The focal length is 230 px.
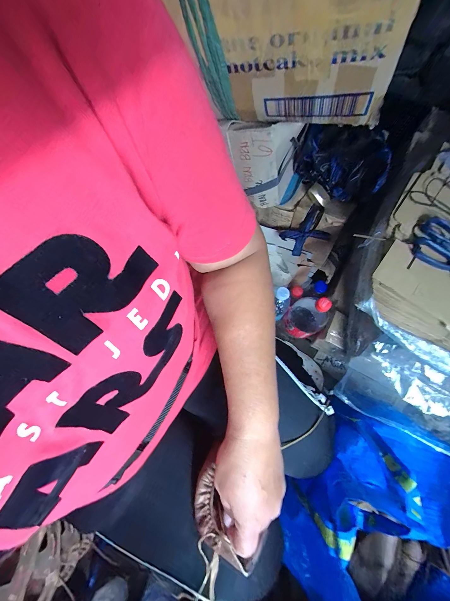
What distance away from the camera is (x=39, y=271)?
114 millimetres

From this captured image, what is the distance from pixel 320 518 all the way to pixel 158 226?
422 millimetres

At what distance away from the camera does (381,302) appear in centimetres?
36.2

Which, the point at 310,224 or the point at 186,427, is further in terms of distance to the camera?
the point at 310,224

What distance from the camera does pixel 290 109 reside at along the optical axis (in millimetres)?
388

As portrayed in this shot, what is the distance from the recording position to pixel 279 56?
31.5 cm

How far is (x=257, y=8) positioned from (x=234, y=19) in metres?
0.03

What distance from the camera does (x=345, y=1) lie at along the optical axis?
244 millimetres

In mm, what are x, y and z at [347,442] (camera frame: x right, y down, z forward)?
(208, 242, 398)

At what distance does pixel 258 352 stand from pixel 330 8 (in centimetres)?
38.0

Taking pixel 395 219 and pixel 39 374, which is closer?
pixel 39 374

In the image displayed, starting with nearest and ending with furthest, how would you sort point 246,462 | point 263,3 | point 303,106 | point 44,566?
1. point 246,462
2. point 263,3
3. point 303,106
4. point 44,566

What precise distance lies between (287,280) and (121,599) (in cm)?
84.0

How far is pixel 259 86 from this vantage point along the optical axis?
0.36m

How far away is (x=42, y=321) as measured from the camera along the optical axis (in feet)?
0.39

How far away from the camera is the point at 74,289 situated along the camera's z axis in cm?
12.4

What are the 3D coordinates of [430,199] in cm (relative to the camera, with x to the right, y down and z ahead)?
(34.0, -16.7, 38.6)

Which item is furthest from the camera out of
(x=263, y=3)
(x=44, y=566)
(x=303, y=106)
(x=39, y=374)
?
(x=44, y=566)

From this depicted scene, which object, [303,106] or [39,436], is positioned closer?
[39,436]

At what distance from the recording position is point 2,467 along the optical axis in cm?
12.2

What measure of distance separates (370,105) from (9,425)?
0.53 metres

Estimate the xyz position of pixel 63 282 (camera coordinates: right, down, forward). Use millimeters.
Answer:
(-83, -10, 120)

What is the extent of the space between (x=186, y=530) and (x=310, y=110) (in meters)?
0.61
